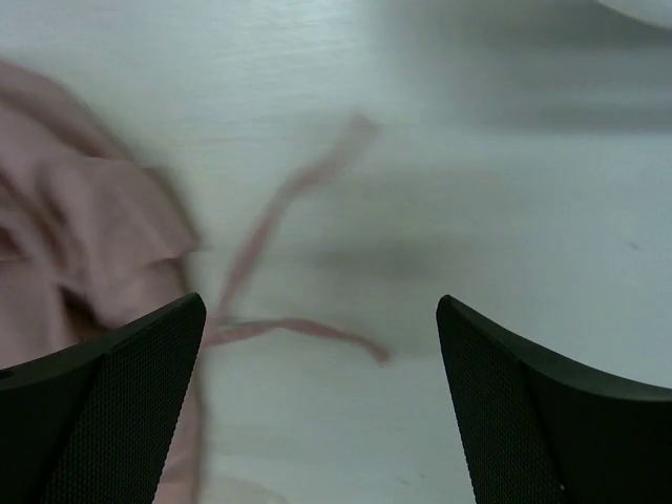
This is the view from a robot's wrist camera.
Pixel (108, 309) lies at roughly 26.7 centimetres from the camera.
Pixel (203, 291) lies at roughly 28.8 centimetres from the camera.
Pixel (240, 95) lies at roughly 24.0 centimetres from the camera.
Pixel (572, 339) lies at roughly 29.0 centimetres from the camera.
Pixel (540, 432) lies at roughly 7.5 centimetres from the camera.
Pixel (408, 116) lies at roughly 24.1 centimetres from the camera.
